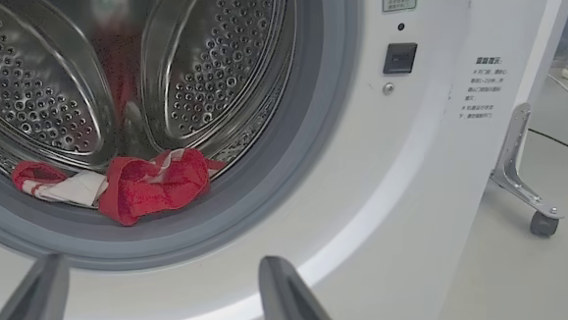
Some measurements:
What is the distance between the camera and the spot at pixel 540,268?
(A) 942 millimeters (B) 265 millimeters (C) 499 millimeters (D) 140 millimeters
A
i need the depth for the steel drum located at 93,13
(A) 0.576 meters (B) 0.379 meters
A
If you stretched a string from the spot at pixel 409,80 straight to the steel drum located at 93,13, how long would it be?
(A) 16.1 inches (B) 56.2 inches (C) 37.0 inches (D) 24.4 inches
A
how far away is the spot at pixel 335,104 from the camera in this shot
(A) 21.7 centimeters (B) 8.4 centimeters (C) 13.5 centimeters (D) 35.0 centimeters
D
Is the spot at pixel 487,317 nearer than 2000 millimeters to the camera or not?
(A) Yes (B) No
A
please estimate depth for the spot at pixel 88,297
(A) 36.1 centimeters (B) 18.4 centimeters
A
